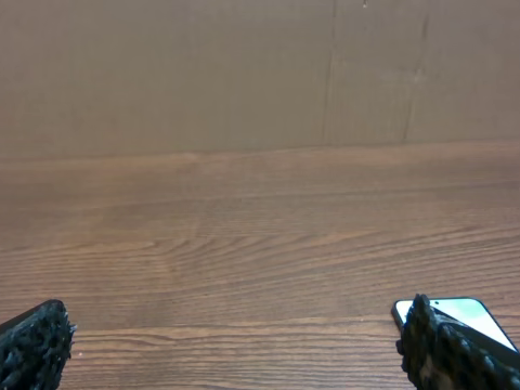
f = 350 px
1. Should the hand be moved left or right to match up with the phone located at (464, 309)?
right
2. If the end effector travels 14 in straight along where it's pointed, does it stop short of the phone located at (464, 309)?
Nope
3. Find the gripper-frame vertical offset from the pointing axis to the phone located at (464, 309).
Down: 5.5 in
